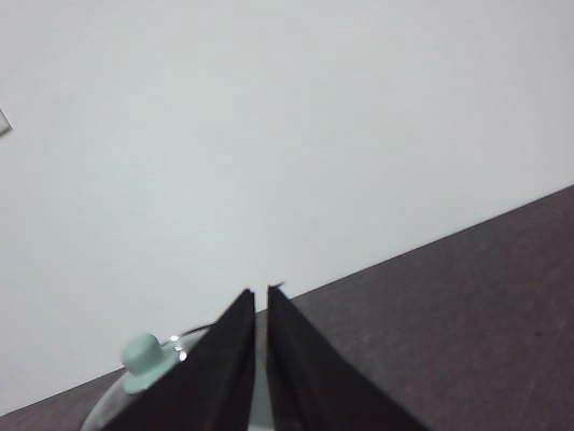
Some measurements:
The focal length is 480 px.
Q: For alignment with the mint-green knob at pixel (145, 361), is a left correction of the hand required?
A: yep
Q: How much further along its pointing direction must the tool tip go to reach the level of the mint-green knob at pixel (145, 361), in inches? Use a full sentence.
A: Moving straight along its axis, the tool tip reaches the level of the mint-green knob at pixel (145, 361) after 8 in.
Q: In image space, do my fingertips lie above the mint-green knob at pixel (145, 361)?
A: Yep.
